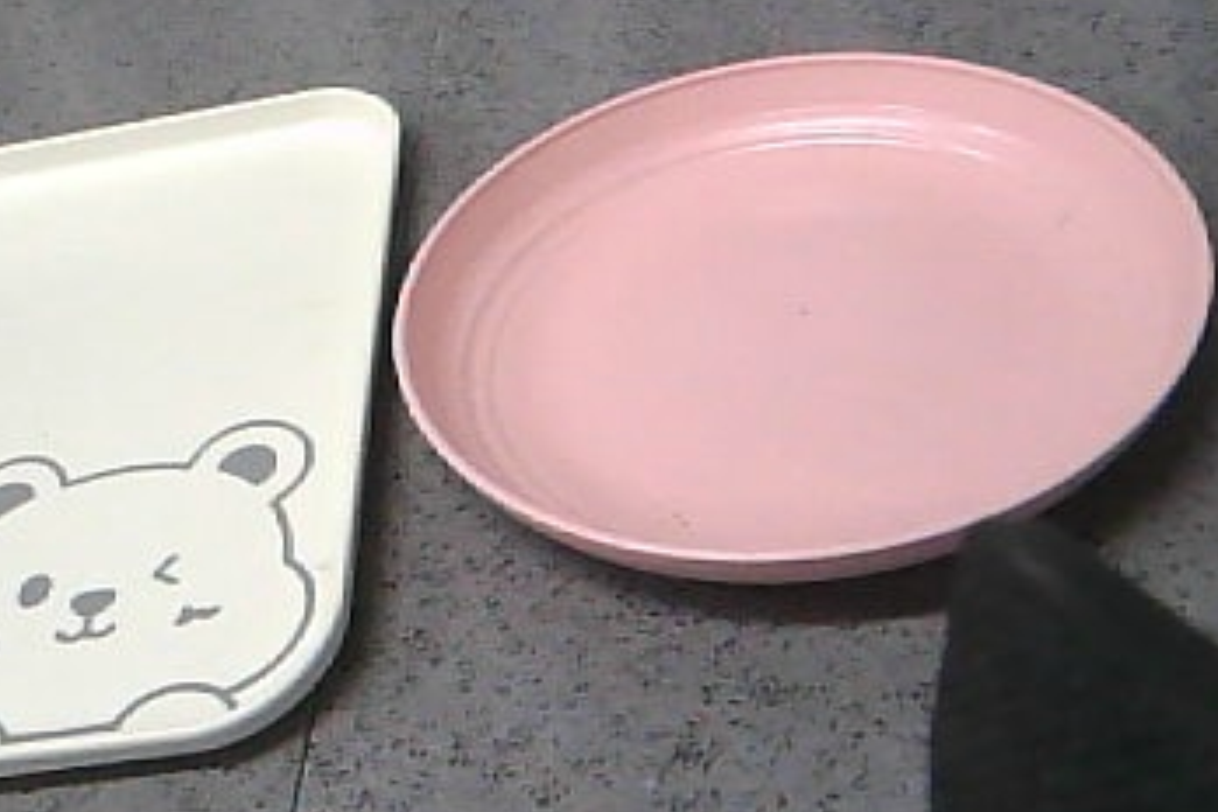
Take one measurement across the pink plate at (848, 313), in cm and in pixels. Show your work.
True size ≈ 18.9 cm
Endpoints: (398, 348), (1207, 286)
Apparent size = sqrt((1207 - 398)^2 + (348 - 286)^2) = 811 px
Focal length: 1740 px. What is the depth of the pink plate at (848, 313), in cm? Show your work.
Depth = focal length * true size / apparent size = 1740 * 18.9 / 811 = 40.5 cm
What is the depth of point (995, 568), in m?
0.11
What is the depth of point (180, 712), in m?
0.39
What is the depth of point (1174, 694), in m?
0.09
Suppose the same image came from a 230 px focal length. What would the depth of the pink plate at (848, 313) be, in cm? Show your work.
Depth = focal length * true size / apparent size = 230 * 18.9 / 811 = 5.4 cm
